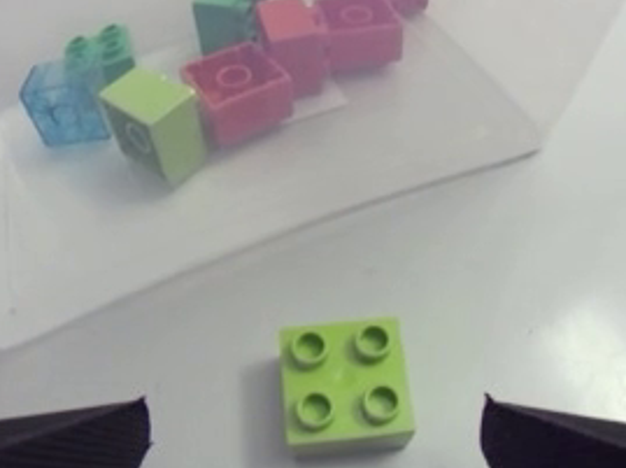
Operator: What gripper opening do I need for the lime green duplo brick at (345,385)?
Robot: 3.2 cm
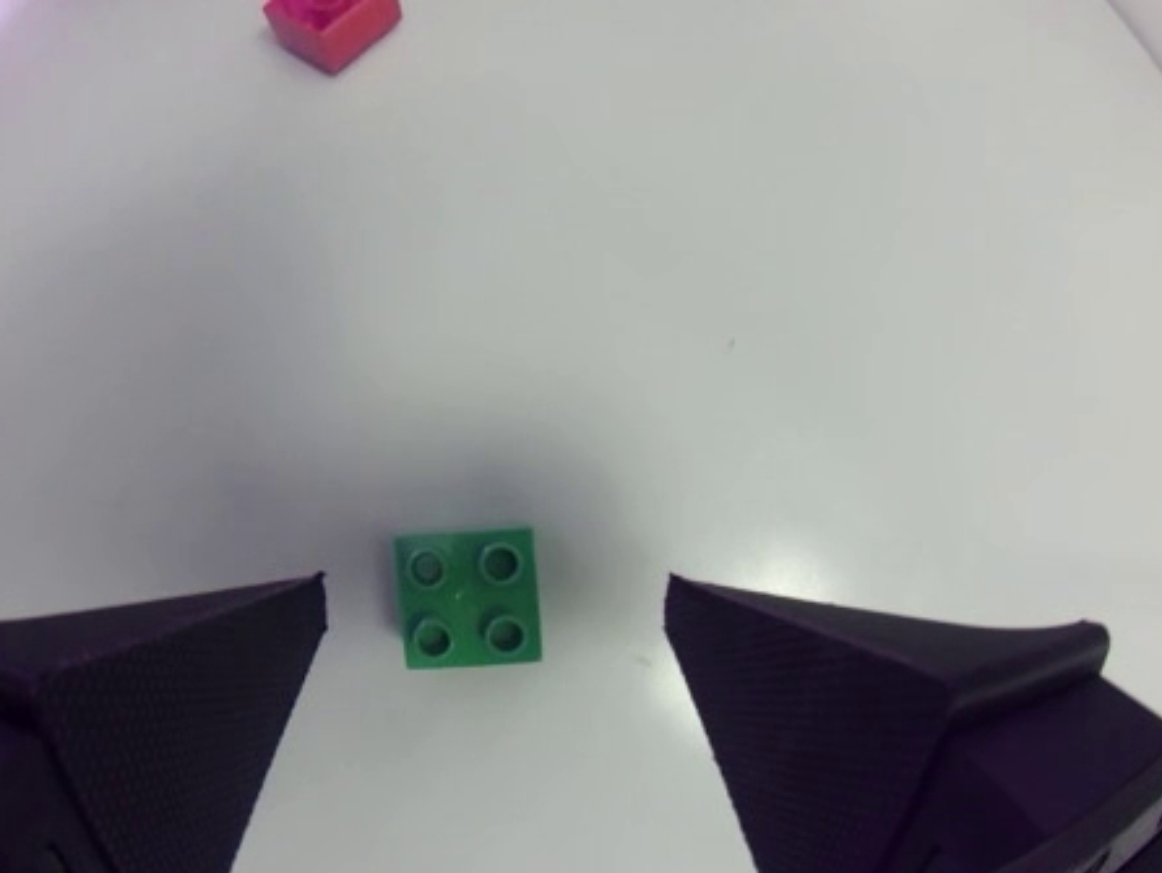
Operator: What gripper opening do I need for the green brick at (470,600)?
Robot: 3.2 cm
